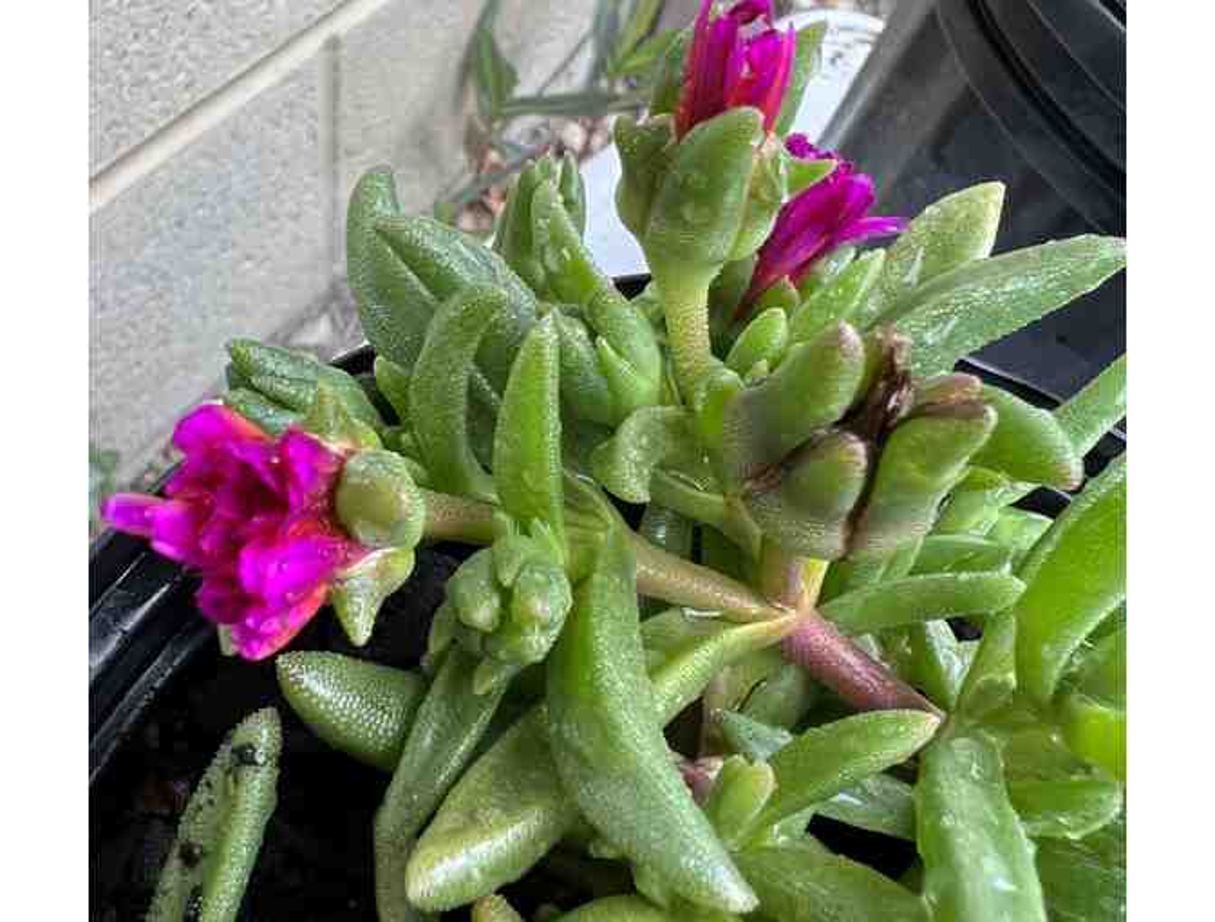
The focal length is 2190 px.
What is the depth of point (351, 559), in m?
0.233
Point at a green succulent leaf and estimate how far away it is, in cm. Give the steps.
Pixel: (1071, 583)
Opposite edges: (1027, 691), (1121, 458)
Apparent size = √((1121 - 1027)² + (691 - 458)²) = 251 px
Real size ≈ 3.0 cm
Depth = focal length · real size / apparent size = 2190 · 3.0 / 251 = 26.2 cm
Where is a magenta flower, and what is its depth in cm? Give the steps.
Pixel: (248, 525)
Opposite edges: (185, 418), (306, 622)
Apparent size = √((306 - 185)² + (622 - 418)²) = 237 px
Real size ≈ 2.5 cm
Depth = focal length · real size / apparent size = 2190 · 2.5 / 237 = 23.1 cm
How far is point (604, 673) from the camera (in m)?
0.243
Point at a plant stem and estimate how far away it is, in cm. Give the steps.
Pixel: (716, 595)
Opposite edges: (423, 490), (937, 711)
Apparent size = √((937 - 423)² + (711 - 490)²) = 559 px
Real size ≈ 6.8 cm
Depth = focal length · real size / apparent size = 2190 · 6.8 / 559 = 26.6 cm
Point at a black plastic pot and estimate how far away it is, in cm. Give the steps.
Pixel: (212, 689)
Opposite edges: (89, 762), (1123, 443)
Apparent size = √((1123 - 89)² + (762 - 443)²) = 1082 px
Real size ≈ 14.3 cm
Depth = focal length · real size / apparent size = 2190 · 14.3 / 1082 = 28.9 cm
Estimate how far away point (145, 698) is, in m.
0.288
